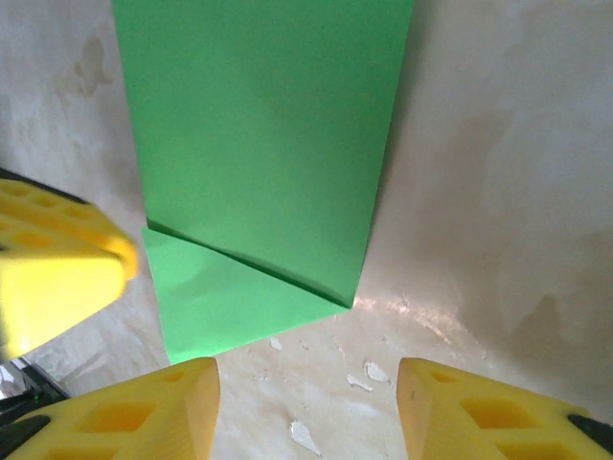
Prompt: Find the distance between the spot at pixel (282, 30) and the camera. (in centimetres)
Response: 11.5

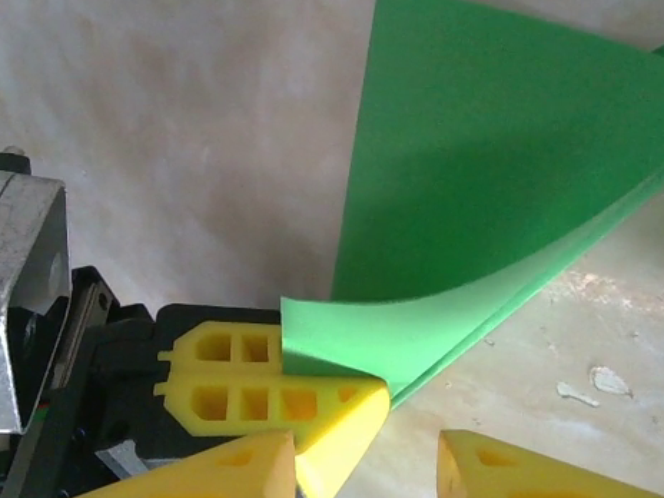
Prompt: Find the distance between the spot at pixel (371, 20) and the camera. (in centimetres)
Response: 13.9

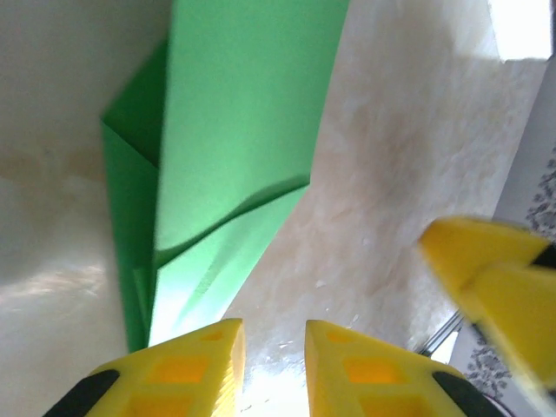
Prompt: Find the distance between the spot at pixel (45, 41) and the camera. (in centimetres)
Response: 8.2

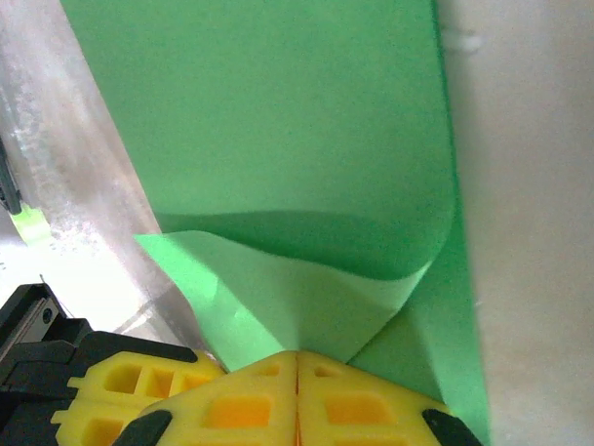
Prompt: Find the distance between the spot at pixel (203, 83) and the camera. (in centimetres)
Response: 7.8

